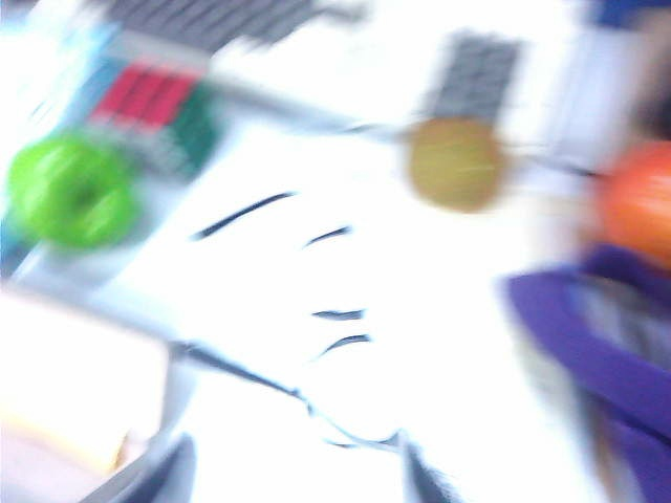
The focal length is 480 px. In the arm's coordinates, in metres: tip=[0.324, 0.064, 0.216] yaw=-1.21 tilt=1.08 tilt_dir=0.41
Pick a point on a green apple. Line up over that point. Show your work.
Green apple: pixel (73, 199)
Going straight down, the gripper lands at: (351, 495)
Gap right in the picture ≈ -0.167 m
Gap up in the picture ≈ 0.152 m
Picture right, in the arm's axes = (cos(yaw), sin(yaw)) = (cos(-1.21), sin(-1.21)) = (0.353, -0.936)
Picture up, in the arm's axes = (-sin(yaw), cos(yaw)) = (0.936, 0.353)
Move = gap right × picture right + gap up × picture up = -0.167 × (0.353, -0.936) + 0.152 × (0.936, 0.353) = (0.083, 0.210) m
New position = tip + move = (0.324, 0.064) + (0.083, 0.210) = (0.407, 0.274) m
Length of the move = √(0.083² + 0.210²) = 0.226 m
Lined up already (within 0.02 m)? 0.226 ≥ 0.02, so no
